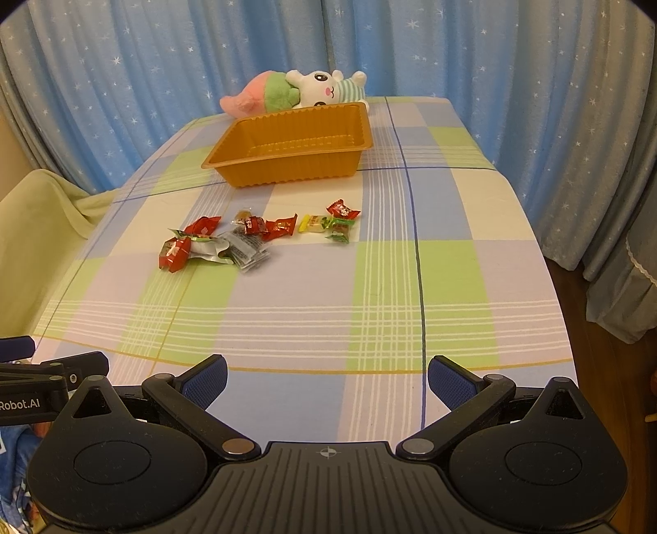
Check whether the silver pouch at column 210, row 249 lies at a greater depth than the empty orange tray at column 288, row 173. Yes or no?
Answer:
No
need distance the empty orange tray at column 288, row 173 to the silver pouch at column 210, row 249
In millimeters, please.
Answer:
About 182 millimetres, straight-line.
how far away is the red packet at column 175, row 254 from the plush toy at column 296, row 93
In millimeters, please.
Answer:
485 millimetres
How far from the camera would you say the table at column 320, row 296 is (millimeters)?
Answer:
I'd estimate 342 millimetres.
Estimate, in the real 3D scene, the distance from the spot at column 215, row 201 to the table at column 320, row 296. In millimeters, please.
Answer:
289 millimetres
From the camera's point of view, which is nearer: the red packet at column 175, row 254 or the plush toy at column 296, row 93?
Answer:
the red packet
